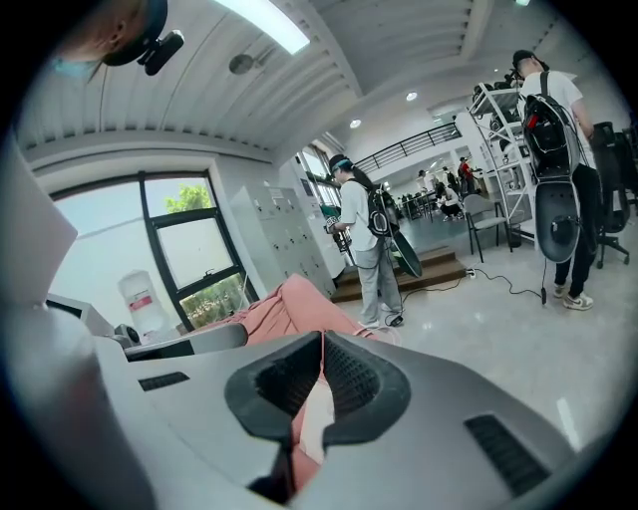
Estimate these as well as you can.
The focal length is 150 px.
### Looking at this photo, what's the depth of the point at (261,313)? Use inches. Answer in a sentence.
The point at (261,313) appears at a camera distance of 21.8 in.

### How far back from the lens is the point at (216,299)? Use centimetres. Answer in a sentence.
The point at (216,299) lies at roughly 161.6 cm from the camera.

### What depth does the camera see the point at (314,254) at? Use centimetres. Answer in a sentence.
The point at (314,254) appears at a camera distance of 218.3 cm.

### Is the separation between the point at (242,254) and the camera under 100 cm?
no

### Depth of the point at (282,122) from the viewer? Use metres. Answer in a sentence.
The camera sees the point at (282,122) at a depth of 1.813 m.

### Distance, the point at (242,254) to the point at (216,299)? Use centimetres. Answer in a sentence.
The direct distance between the point at (242,254) and the point at (216,299) works out to 65.7 cm.

